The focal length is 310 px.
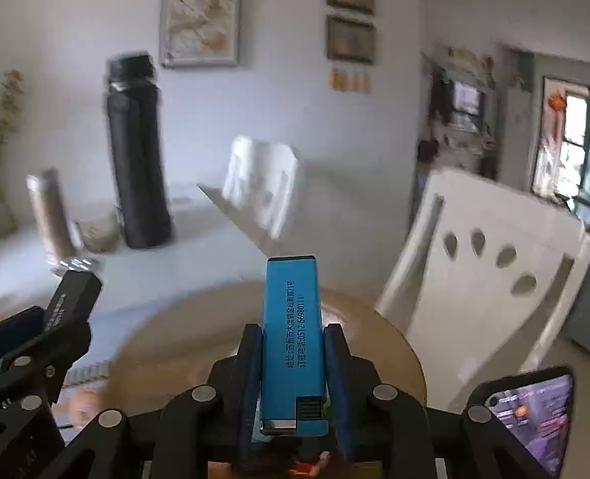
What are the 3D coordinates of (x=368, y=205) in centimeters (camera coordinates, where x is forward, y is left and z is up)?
(147.4, -35.4, 16.7)

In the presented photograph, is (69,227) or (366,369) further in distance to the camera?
(69,227)

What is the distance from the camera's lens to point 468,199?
1.729 feet

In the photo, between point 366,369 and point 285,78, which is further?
point 285,78

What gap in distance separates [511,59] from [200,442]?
5.906 meters

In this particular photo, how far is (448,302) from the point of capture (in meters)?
0.554

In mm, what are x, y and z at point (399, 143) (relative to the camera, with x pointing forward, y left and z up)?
(1428, -512, 476)

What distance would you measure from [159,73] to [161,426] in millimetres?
1036

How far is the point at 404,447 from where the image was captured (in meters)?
0.055

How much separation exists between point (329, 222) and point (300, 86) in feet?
1.999

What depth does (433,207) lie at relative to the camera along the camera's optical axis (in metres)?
0.592

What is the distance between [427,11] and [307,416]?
159.51 inches

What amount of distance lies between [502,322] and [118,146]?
0.758 m

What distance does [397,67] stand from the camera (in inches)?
49.37

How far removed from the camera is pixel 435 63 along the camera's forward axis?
9.844 feet

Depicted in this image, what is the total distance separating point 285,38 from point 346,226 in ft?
2.865

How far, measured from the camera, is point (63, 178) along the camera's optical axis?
0.770m

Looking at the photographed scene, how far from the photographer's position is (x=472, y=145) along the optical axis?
3.689m

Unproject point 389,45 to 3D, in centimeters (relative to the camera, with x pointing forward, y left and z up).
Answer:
(118.5, -43.4, 89.2)

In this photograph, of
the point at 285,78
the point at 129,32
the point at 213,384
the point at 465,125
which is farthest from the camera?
the point at 465,125

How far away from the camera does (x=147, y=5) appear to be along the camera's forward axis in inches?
27.18

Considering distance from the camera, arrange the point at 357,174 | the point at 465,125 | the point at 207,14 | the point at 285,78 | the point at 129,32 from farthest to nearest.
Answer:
the point at 465,125, the point at 357,174, the point at 285,78, the point at 207,14, the point at 129,32

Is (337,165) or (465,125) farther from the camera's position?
(465,125)
